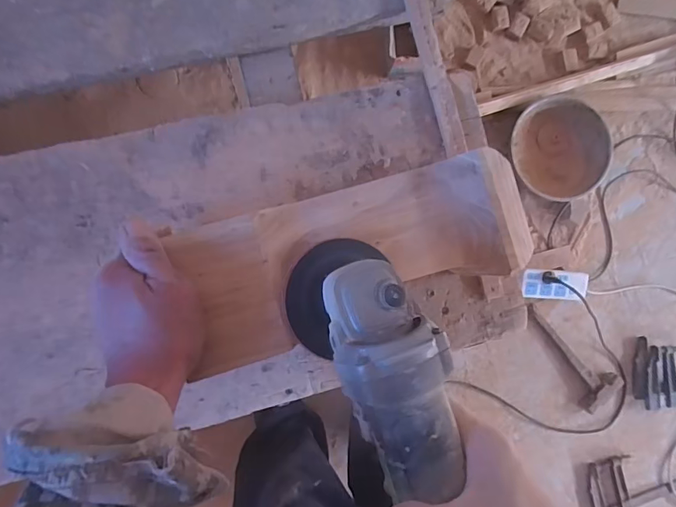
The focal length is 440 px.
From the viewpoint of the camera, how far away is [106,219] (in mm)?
438

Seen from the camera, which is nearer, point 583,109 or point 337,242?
point 337,242

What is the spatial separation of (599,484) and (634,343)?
41.1 centimetres

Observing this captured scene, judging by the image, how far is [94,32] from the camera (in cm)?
43.6

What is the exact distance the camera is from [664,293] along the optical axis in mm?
1280

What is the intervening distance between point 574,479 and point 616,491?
0.451 ft

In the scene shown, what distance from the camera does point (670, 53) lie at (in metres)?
1.25

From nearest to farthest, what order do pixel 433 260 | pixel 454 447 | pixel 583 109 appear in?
pixel 454 447, pixel 433 260, pixel 583 109

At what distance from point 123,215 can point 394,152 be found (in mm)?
285

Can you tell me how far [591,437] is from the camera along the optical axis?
1.26m

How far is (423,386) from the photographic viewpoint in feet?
0.87

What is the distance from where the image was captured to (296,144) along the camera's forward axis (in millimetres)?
460

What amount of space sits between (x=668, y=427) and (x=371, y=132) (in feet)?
4.49

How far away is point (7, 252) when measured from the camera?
0.42m

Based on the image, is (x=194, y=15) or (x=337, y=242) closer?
(x=337, y=242)

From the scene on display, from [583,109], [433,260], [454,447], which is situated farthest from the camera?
[583,109]

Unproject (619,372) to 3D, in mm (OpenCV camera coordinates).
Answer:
(797, 336, 1257)

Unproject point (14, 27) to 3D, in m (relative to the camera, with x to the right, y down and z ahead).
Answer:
(-0.315, -0.219, 0.431)

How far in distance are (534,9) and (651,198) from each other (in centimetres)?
63.3

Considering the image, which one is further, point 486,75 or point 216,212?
point 486,75

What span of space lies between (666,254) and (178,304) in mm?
1455

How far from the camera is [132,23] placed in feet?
1.44

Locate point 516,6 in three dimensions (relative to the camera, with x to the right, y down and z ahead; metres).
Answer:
(0.475, -0.657, 1.181)
